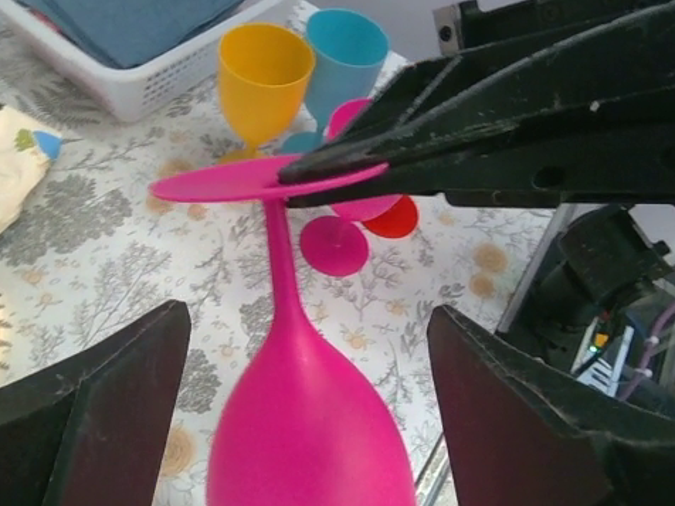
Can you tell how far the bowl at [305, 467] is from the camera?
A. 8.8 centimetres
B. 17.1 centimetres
B
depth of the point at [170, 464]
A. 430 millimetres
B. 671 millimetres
A
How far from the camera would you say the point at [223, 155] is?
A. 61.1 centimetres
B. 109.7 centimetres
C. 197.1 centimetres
A
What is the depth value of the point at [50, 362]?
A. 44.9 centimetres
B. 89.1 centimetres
A
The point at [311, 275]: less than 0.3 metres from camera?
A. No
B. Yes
A
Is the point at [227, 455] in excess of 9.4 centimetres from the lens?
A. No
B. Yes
B
